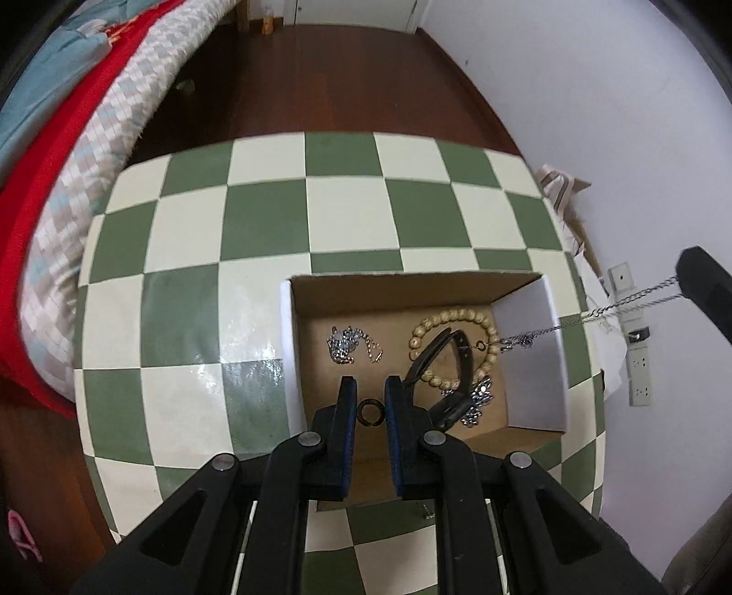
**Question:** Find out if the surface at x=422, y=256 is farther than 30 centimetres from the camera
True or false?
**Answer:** False.

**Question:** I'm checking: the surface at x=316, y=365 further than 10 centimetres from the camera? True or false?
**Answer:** True.

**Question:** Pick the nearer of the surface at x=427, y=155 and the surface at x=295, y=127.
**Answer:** The surface at x=427, y=155, I think.

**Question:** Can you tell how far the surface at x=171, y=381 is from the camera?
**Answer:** Its depth is about 16.7 centimetres.

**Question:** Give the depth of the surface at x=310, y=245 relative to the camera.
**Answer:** The camera is 21.6 centimetres from the surface at x=310, y=245.

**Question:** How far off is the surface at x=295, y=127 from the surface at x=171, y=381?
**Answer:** ~92.3 centimetres

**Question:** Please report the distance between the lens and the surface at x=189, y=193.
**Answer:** 20.6 centimetres, roughly.

